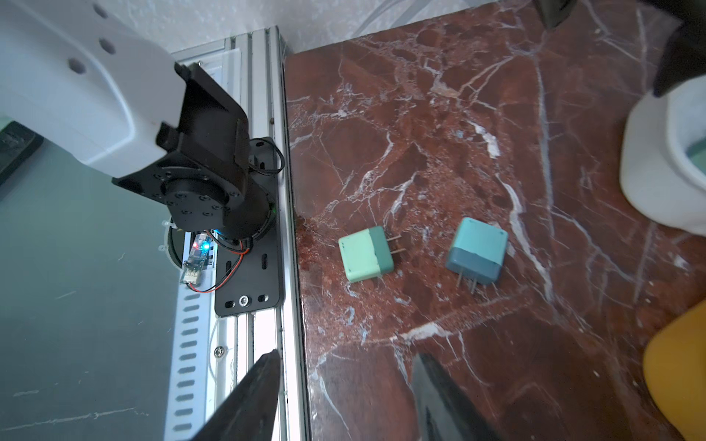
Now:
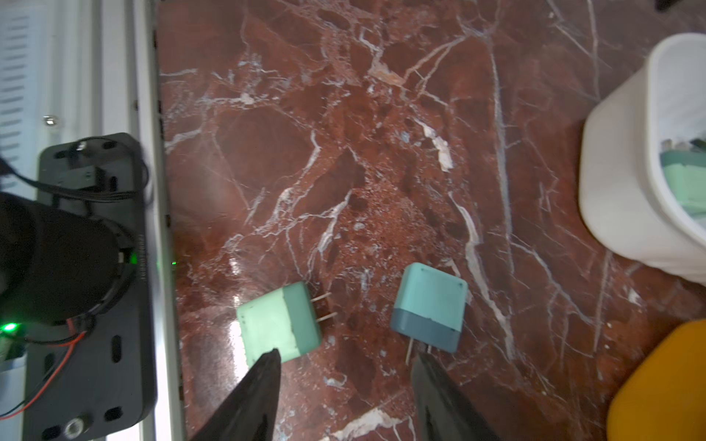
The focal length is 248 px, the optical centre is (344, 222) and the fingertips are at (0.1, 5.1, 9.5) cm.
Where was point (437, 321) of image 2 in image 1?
[481, 256]
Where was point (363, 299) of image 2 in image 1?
[424, 247]
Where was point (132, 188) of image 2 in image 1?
[274, 168]
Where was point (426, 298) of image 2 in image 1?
[473, 240]
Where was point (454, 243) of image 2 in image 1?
[499, 211]
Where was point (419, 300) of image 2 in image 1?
[467, 241]
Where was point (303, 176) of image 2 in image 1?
[380, 163]
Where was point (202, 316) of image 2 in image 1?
[312, 250]
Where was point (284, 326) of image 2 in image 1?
[369, 250]
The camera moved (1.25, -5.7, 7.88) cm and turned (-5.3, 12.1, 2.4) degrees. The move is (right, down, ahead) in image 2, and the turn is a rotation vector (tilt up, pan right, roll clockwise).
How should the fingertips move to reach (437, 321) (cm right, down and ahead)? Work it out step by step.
In image 1: (481, 256)
Lens distortion: small
Without the rotation = (481, 256) rotated by (5.3, -12.1, -2.4) degrees = (419, 227)
Parallax in y = 227 - 321 = -94 px
Pixels from centre = 227 - 222 = 5 px
Depth = (focal length * move down - pixels from centre * move ahead) / parallax = (248 * (-5.7) - 5 * 7.88) / (-94) = (-1413.6 - 39.4) / (-94) = -1453 / (-94) = 15.5 cm
Right of the camera ~ 5.8 cm
Down from the camera ~ 5.8 cm
Offset = (right, down, depth) - fingertips = (5.8, 5.8, 15.5) - (0.1, 5.1, 9.5) = (5.7, 0.7, 6.0) cm
Is that point where the fingertips would close? no
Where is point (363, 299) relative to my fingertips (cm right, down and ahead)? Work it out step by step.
In image 1: (424, 247)
Lens distortion: small
Without the rotation = (424, 247) rotated by (5.3, -12.1, -2.4) degrees = (369, 221)
Parallax in y = 221 - 299 = -78 px
Pixels from centre = 221 - 222 = -1 px
Depth = (focal length * move down - pixels from centre * move ahead) / parallax = (248 * (-5.7) - (-1) * 7.88) / (-78) = (-1413.6 - (-7.88)) / (-78) = -1405.72 / (-78) = 18.0 cm
Right of the camera ~ 1.4 cm
Down from the camera ~ 5.2 cm
Offset = (right, down, depth) - fingertips = (1.4, 5.2, 18.0) - (0.1, 5.1, 9.5) = (1.3, 0.1, 8.5) cm
Is that point where the fingertips would close? no
